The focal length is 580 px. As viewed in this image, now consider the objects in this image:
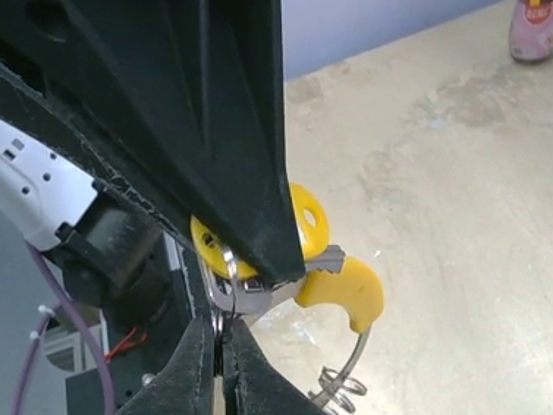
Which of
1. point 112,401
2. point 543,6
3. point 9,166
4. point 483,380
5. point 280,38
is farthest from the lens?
point 543,6

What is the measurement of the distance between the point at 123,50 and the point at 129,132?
1.8 centimetres

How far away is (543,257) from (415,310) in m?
0.115

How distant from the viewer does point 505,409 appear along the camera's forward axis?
1.388 ft

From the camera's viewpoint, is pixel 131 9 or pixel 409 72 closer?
pixel 131 9

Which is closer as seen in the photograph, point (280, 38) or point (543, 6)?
point (280, 38)

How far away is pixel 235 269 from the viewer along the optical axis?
5.42 inches

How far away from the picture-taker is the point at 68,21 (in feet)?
0.366

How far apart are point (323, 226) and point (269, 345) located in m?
0.354

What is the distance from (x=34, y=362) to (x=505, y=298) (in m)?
0.427

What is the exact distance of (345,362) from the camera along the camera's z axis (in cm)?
47.2

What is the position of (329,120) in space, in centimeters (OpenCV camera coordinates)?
(5.7, -9.5, 66.5)

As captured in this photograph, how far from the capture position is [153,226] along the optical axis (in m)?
0.467

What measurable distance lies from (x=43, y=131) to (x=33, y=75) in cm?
1.3

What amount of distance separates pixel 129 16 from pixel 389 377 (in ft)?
1.279

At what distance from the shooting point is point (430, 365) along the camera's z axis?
45.6 cm

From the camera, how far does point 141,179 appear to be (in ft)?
0.439

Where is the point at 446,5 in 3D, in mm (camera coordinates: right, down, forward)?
(206, -246, 750)

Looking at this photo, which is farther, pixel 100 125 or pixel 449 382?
pixel 449 382

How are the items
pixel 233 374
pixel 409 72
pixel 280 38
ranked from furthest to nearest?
pixel 409 72 → pixel 280 38 → pixel 233 374

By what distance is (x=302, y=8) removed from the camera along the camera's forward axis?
69.8 centimetres

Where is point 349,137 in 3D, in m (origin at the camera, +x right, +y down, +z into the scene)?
(0.077, -0.075, 0.641)

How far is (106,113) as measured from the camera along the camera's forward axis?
0.405ft
